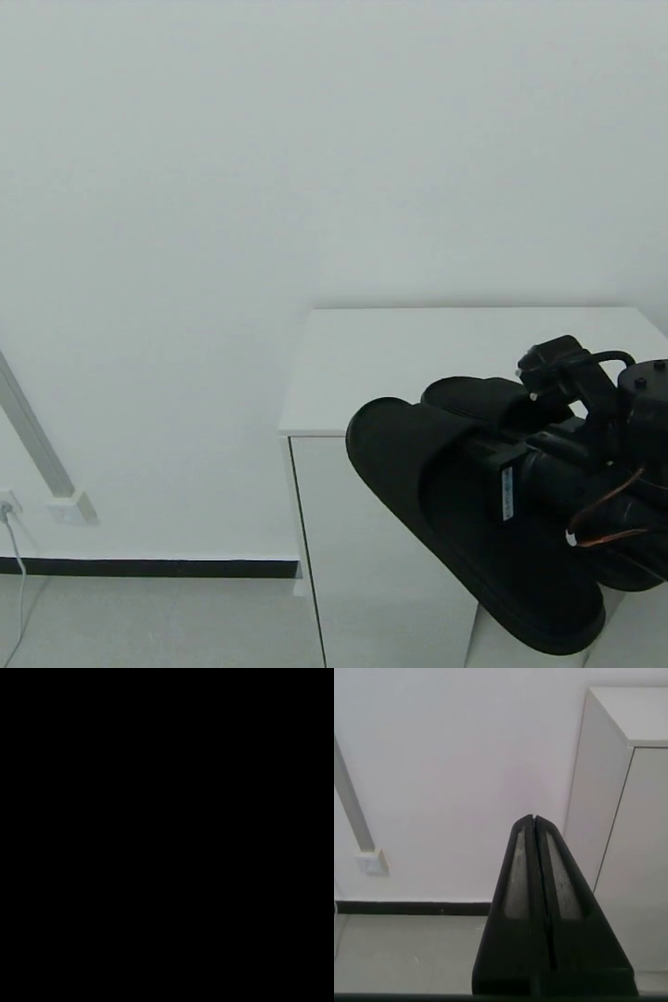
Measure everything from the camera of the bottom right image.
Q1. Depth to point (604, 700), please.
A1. Maybe 44.2 centimeters.

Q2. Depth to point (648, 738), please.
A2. Maybe 32.3 centimeters.

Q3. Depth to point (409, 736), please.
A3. Maybe 57.7 centimeters.

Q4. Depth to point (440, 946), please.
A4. Maybe 84.4 centimeters.

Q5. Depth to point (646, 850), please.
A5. Maybe 42.3 centimeters.

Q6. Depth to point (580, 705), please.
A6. Maybe 53.4 centimeters.

